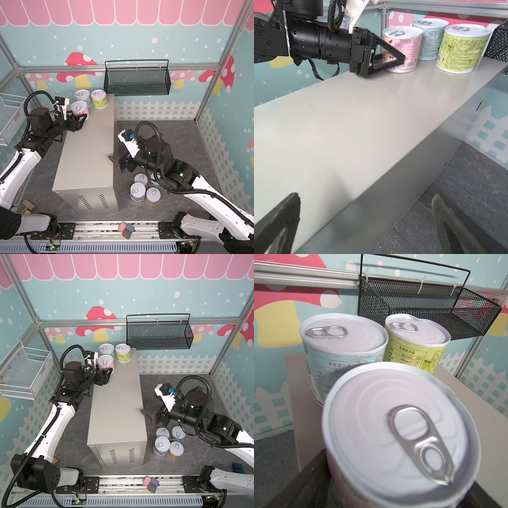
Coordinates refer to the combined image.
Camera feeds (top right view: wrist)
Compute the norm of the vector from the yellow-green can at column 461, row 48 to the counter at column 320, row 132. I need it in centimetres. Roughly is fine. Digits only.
27
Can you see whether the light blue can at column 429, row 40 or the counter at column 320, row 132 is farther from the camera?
light blue can
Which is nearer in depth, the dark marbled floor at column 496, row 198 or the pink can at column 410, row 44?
pink can
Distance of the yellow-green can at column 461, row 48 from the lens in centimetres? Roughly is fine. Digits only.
26
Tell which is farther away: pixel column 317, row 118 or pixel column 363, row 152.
pixel column 317, row 118
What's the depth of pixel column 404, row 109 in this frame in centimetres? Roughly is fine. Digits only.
21
